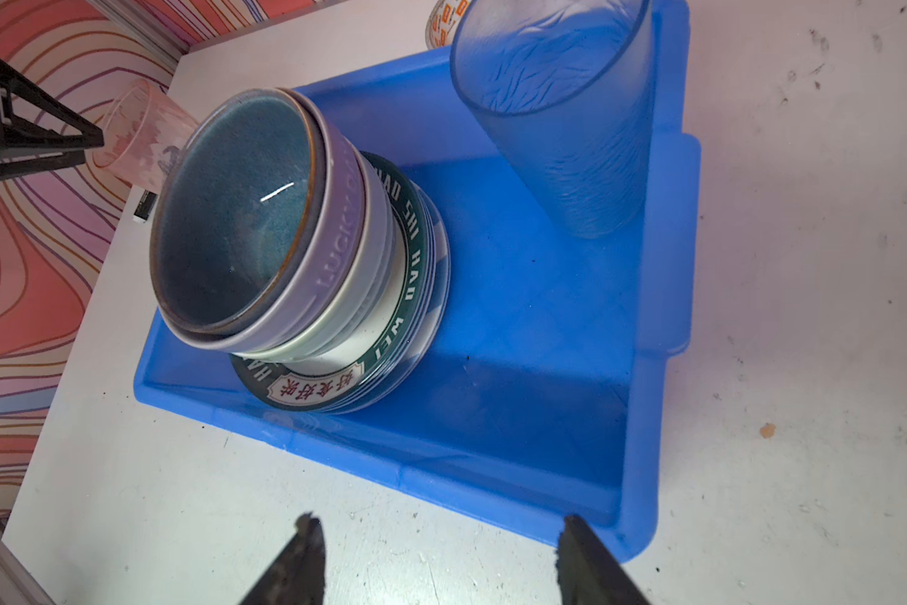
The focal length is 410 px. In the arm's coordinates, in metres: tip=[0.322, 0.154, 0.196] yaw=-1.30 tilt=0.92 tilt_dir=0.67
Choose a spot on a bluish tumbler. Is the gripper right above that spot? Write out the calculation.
Bluish tumbler: pixel (553, 44)
Where the gripper would land: (534, 507)
Gap right in the picture ≈ 0.031 m
Gap up in the picture ≈ 0.217 m
Picture right, in the arm's axes = (cos(yaw), sin(yaw)) = (cos(-1.30), sin(-1.30)) = (0.267, -0.964)
Picture up, in the arm's axes = (-sin(yaw), cos(yaw)) = (0.964, 0.267)
Move = gap right × picture right + gap up × picture up = 0.031 × (0.267, -0.964) + 0.217 × (0.964, 0.267) = (0.217, 0.028) m
New position = tip + move = (0.322, 0.154) + (0.217, 0.028) = (0.539, 0.182) m
Length of the move = √(0.217² + 0.028²) = 0.219 m
Lined up (within 0.02 m)? 0.219 ≥ 0.02, so no
